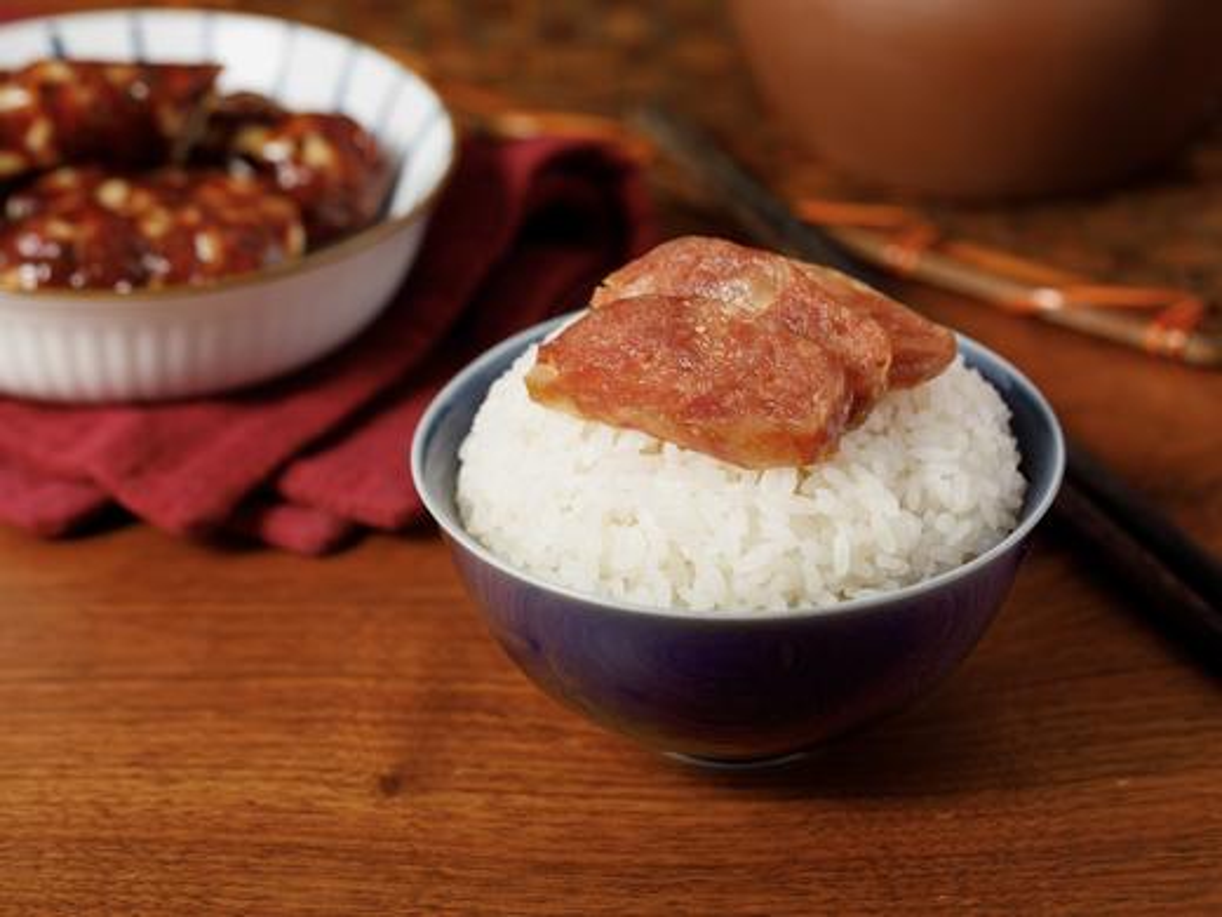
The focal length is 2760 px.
length estimate for the mound of white rice = 0.097 m
camera-to-mound of white rice distance = 0.468 m
